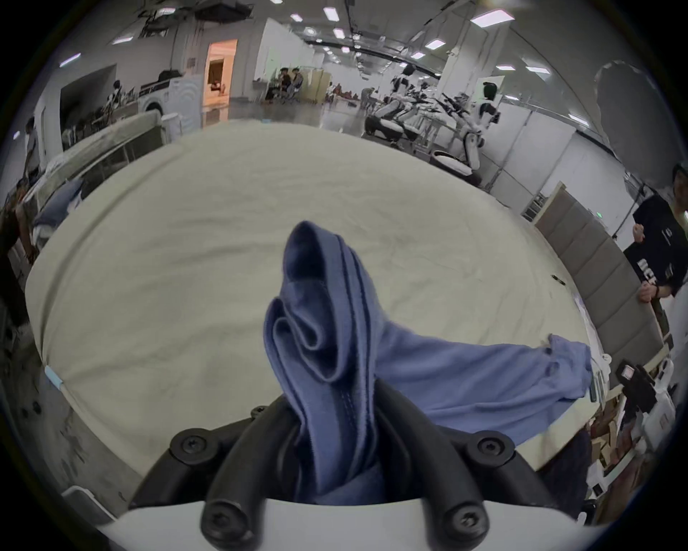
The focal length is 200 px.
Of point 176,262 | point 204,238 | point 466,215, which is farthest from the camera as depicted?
point 466,215

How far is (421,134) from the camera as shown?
3694 millimetres

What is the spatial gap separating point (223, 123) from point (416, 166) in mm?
933

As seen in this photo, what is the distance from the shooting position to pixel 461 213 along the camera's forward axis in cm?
52.1

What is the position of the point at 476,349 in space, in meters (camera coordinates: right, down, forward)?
(0.144, 0.079, 0.184)

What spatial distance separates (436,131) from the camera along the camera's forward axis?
3.12 meters

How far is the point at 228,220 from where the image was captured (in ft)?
0.87

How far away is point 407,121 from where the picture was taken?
380.6cm

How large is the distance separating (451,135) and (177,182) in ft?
17.50

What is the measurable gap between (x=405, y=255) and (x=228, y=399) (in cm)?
29.6

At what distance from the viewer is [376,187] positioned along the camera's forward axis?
0.45m

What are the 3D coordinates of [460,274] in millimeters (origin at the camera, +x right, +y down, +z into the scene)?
(203, -4, 321)

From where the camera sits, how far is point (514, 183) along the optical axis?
212.3 cm

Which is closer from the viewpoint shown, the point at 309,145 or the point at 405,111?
the point at 309,145

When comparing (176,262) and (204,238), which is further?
(204,238)

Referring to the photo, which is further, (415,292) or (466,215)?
(466,215)

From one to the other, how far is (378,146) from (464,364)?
0.91m

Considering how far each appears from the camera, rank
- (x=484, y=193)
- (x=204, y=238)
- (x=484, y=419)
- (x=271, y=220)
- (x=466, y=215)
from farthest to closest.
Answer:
(x=484, y=193) → (x=466, y=215) → (x=271, y=220) → (x=204, y=238) → (x=484, y=419)

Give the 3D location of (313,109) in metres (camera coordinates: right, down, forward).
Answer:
(-0.878, -4.782, 4.496)

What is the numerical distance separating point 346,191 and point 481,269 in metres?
0.32

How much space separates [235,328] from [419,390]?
0.586 feet

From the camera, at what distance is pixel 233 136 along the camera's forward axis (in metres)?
0.55

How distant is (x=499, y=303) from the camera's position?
1.001 ft
